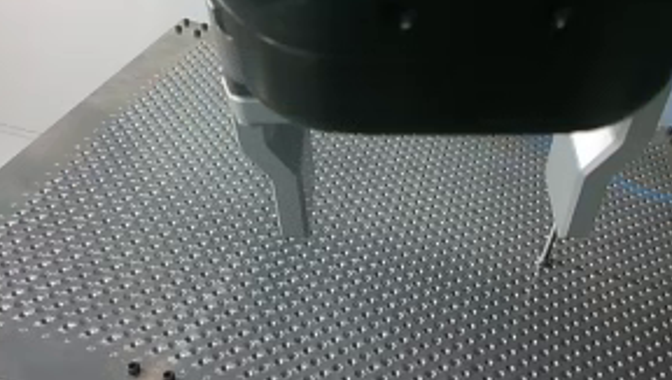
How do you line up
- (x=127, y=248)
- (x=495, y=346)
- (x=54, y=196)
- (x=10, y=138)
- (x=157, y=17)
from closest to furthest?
1. (x=495, y=346)
2. (x=127, y=248)
3. (x=54, y=196)
4. (x=157, y=17)
5. (x=10, y=138)

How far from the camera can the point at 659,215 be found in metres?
0.860

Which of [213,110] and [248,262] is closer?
[248,262]

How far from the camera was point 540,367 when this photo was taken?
63.5 centimetres

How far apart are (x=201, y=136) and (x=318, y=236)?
22.8cm

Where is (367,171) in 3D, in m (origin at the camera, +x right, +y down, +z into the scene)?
(0.039, -0.023, 0.866)

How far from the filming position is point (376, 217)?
2.597 feet

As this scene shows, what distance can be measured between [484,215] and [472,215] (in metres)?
0.014

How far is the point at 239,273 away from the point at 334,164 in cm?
23.1

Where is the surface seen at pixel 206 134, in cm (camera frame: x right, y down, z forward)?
(-16.0, -6.9, 89.2)

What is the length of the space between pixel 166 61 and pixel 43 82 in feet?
3.264

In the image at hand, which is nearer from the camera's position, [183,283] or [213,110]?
[183,283]

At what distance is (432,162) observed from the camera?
900 mm

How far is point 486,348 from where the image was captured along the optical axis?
648 mm

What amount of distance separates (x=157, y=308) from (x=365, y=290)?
194 millimetres

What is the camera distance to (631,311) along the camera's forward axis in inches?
28.00

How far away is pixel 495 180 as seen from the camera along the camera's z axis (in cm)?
88.3

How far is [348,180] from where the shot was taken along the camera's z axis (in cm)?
84.6

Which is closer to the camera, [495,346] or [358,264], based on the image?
[495,346]

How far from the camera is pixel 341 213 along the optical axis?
790mm

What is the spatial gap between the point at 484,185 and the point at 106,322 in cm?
46.9

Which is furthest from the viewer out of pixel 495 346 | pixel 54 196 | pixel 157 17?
pixel 157 17

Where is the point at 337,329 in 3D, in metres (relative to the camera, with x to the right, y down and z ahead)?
(0.001, 0.128, 0.647)
